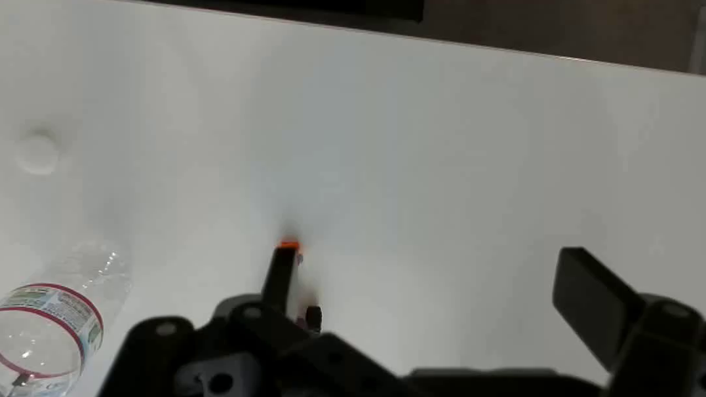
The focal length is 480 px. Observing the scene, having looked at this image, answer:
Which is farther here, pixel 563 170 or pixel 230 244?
pixel 563 170

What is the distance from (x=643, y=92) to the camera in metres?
0.446

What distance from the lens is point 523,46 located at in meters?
1.203

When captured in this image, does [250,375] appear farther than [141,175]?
No

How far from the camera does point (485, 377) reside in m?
0.097

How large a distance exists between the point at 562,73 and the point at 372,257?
0.231 m

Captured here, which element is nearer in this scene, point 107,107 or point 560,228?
point 107,107

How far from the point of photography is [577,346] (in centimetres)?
48.5

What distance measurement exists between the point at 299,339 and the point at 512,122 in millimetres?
374

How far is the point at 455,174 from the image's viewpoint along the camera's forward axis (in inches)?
16.91

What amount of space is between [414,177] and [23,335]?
0.991 feet

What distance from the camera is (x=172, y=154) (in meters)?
0.382

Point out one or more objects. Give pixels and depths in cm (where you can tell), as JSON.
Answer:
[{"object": "open water bottle", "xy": [36, 342]}, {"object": "table", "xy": [413, 163], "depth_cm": 42.1}, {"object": "white cap", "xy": [38, 154], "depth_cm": 36.3}]

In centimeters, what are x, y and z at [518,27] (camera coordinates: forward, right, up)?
(119.2, 40.1, 41.4)

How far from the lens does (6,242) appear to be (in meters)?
0.369

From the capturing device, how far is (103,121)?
1.207 ft

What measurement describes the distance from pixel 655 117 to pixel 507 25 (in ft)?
2.665

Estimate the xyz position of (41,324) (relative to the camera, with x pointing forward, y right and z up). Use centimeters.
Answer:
(25.2, -16.7, -6.8)
